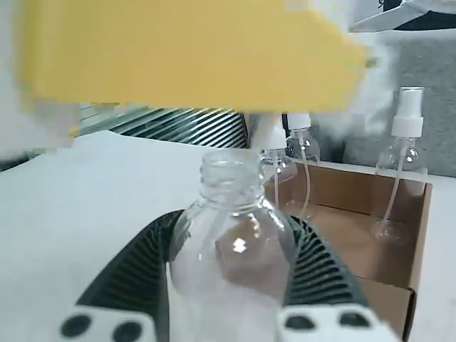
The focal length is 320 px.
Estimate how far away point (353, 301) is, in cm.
8.1
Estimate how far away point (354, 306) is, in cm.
7.8
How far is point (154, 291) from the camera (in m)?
0.089
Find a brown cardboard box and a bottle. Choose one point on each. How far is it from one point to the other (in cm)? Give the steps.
Brown cardboard box: at (387, 267), depth ≈ 31.2 cm
Bottle: at (401, 162), depth ≈ 31.3 cm
Gap in the image plane ≈ 10.3 cm
Depth gap = 31.3 − 31.2 = 0.1 cm
Total distance = √(gap in the image plane² + depth gap²) = √(10.3² + 0.1²) = 10.3 cm
